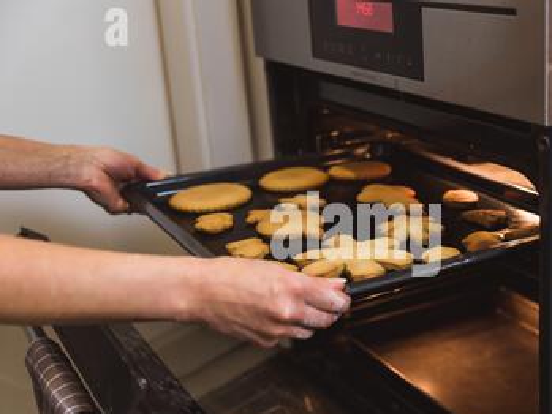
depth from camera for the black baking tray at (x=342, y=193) ~1.56 meters
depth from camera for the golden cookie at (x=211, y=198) ~1.52 meters
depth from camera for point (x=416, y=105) ~1.42 meters
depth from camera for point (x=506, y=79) ~1.24 meters
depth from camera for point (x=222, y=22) ~1.64 meters
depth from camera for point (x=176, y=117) ~1.70 meters
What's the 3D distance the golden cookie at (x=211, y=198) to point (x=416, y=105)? ~0.28 meters
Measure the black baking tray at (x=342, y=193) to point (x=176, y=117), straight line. ~0.28 meters
